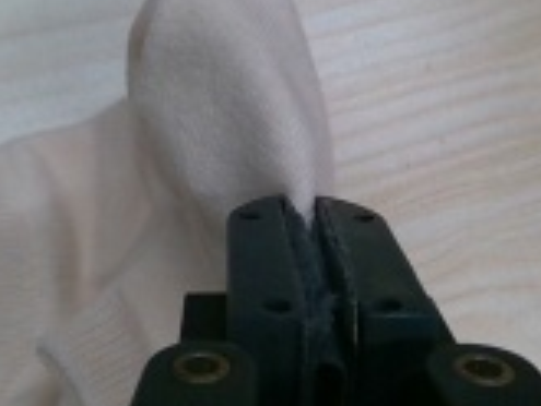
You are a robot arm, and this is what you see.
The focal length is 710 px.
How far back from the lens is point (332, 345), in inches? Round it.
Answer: 3 in
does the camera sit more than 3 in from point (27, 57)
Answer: yes
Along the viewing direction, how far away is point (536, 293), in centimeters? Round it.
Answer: 18 cm
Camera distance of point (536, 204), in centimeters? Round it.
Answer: 18 cm
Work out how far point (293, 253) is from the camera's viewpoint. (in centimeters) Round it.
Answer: 10 cm
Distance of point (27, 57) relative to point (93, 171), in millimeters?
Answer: 33 mm
